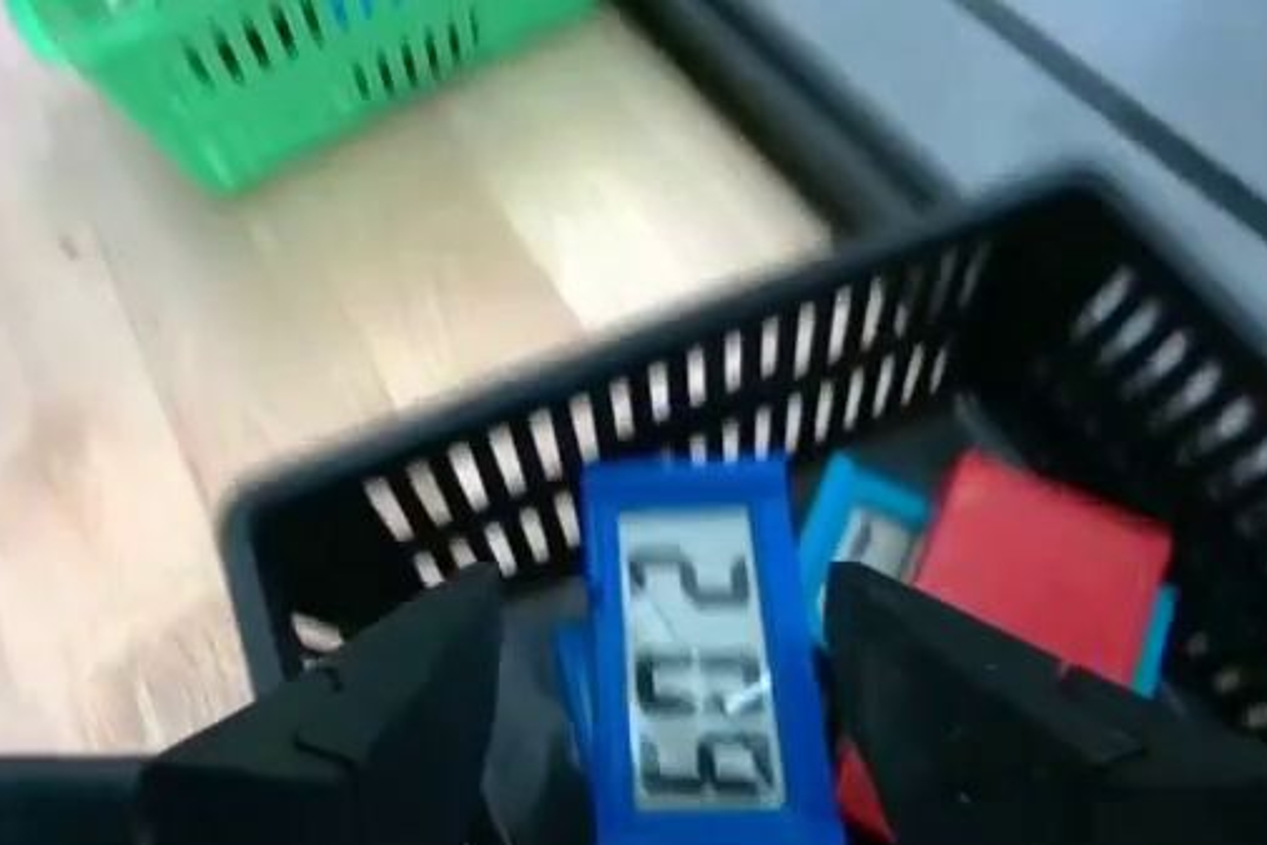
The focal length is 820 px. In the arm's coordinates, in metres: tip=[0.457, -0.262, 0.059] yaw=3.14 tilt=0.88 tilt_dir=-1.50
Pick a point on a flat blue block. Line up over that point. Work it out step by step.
Flat blue block: at (693, 658)
Where the gripper would land: (660, 640)
Offset right in the image ≈ 0.005 m
Offset up in the image ≈ -0.002 m
Image right, in the arm's axes = (cos(yaw), sin(yaw)) = (cos(3.14), sin(3.14)) = (-1.000, 0.002)
Image up, in the arm's axes = (-sin(yaw), cos(yaw)) = (-0.002, -1.000)
Move = offset right × image right + offset up × image up = 0.005 × (-1.000, 0.002) + (-0.002) × (-0.002, -1.000) = (-0.005, 0.002) m
Goal = tip + move = (0.457, -0.262) + (-0.005, 0.002) = (0.452, -0.260) m
Length of the move = √((-0.005)² + 0.002²) = 0.005 m
Lined up before moving (within 0.02 m)? 0.005 < 0.02, so yes
